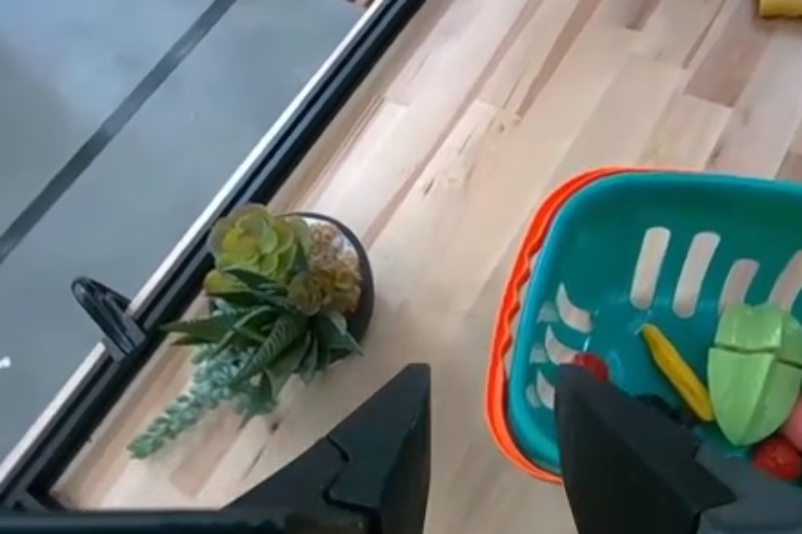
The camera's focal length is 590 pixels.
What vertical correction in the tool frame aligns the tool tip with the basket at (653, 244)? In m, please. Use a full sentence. The gripper's vertical error to the basket at (653, 244), expressed in its own frame, is 0.038 m down.
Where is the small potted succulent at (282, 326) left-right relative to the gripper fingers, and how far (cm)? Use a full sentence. The side-to-side move that centers the gripper on the small potted succulent at (282, 326) is 9.6 cm to the left.
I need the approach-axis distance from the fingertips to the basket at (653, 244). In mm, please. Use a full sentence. The basket at (653, 244) lies ahead of the gripper tips, along the gripper axis, by 246 mm.
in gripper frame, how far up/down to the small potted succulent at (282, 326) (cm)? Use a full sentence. The up/down move of the end effector in its own frame that lines it up with the small potted succulent at (282, 326) is 6.4 cm down.
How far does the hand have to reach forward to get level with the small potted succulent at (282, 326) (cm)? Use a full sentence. The along-axis distance from the fingertips to the small potted succulent at (282, 326) works out to 18.0 cm.
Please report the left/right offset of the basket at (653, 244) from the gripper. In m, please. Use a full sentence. The left-right offset of the basket at (653, 244) with respect to the end effector is 0.112 m to the right.
